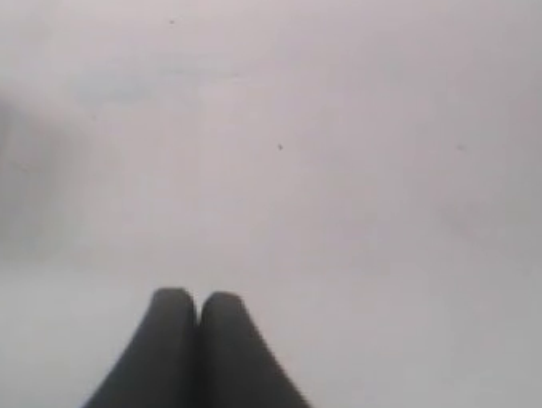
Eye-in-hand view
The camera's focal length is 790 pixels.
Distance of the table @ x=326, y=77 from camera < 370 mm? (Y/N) N
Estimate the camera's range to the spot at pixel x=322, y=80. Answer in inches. Approx. 19.6 in
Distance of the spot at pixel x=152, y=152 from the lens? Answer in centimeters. Approx. 43.9 cm
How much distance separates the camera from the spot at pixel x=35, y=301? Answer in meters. Approx. 0.352 m
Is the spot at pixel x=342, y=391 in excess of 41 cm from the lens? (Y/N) N
